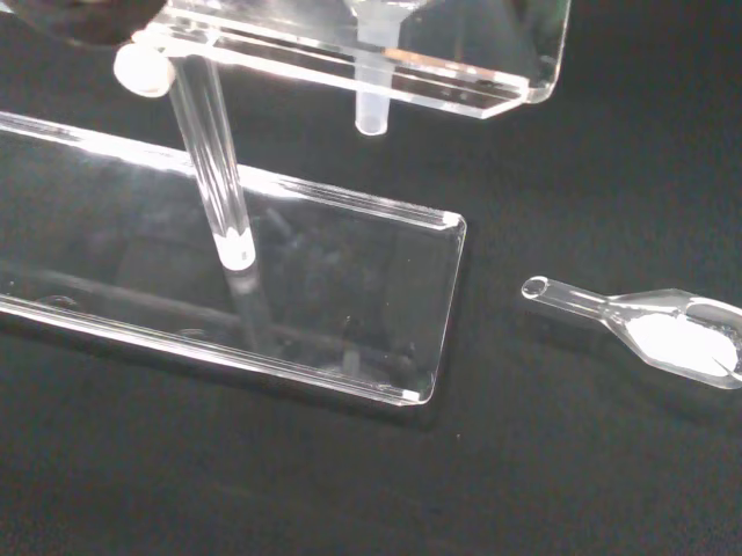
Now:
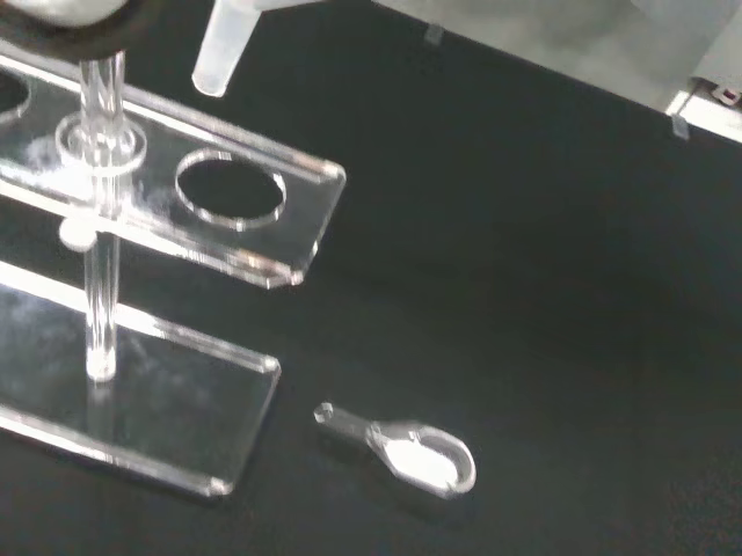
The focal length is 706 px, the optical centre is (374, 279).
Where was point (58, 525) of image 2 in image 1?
[219, 463]
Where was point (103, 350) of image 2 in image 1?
[234, 229]
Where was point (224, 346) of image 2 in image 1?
[385, 204]
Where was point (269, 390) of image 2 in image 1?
[455, 258]
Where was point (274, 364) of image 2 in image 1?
[456, 219]
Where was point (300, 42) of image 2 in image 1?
out of view
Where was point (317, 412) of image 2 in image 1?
[526, 287]
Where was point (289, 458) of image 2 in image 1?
[496, 349]
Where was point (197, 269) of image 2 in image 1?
[337, 104]
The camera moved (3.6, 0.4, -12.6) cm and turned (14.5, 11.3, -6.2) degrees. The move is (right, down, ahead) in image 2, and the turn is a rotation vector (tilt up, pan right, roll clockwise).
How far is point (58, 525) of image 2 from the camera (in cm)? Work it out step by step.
Match in image 1: (219, 463)
Lens distortion: small
With the camera's turn undone = (219, 463) rotated by (-14.5, -11.3, 6.2) degrees = (3, 665)
Disparity in y = 665 - 525 = 140 px
Pixels from centre = 665 - 279 = 386 px
Depth = (focal length × move down - pixels from centre × move ahead) / disparity = (706 × 0.4 - 386 × (-12.6)) / 140 = (282.4 - (-4863.6)) / 140 = 5146 / 140 = 36.8 cm
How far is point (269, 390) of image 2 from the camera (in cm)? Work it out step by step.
Match in image 1: (455, 258)
Lens distortion: small
With the camera's turn undone = (455, 258) rotated by (-14.5, -11.3, 6.2) degrees = (307, 441)
Disparity in y = 441 - 390 = 51 px
Pixels from centre = 441 - 279 = 162 px
Depth = (focal length × move down - pixels from centre × move ahead) / disparity = (706 × 0.4 - 162 × (-12.6)) / 51 = (282.4 - (-2041.2)) / 51 = 2323.6 / 51 = 45.6 cm
